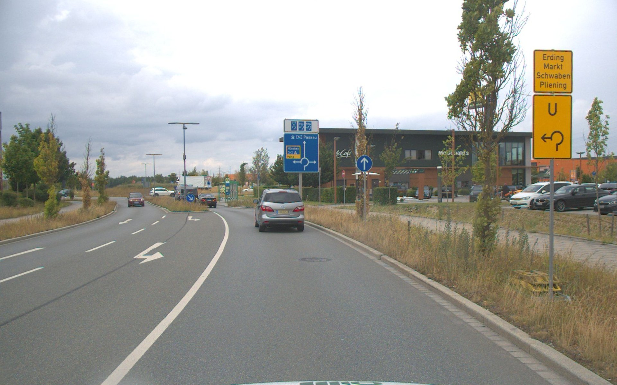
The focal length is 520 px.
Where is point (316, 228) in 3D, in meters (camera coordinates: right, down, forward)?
(0.12, 1.56, 21.56)

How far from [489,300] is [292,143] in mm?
29636

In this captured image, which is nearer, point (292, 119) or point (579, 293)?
point (579, 293)

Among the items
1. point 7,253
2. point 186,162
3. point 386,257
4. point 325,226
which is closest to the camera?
point 386,257

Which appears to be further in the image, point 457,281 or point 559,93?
point 457,281

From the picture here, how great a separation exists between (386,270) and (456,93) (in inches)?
135

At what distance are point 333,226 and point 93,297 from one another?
13.5 meters

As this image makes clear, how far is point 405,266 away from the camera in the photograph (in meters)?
9.90

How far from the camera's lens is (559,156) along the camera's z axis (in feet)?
24.4

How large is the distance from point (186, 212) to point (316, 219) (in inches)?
579

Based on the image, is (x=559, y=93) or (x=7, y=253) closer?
(x=559, y=93)

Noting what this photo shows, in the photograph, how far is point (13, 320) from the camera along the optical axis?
6.22 meters

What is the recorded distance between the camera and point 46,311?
6.68 m

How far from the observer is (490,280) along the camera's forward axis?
767cm

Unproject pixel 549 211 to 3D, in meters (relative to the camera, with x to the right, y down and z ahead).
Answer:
(13.48, 1.22, 29.58)

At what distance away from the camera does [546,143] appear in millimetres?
7418

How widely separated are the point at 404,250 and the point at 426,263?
3040mm

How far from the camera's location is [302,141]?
36075 mm

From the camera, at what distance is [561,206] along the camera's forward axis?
30173mm

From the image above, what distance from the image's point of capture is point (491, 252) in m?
9.57

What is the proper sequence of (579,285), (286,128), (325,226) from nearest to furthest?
(579,285) < (325,226) < (286,128)

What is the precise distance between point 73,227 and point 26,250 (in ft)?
34.2

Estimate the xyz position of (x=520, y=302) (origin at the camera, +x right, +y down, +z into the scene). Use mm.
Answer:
(2574, 1344, 6459)
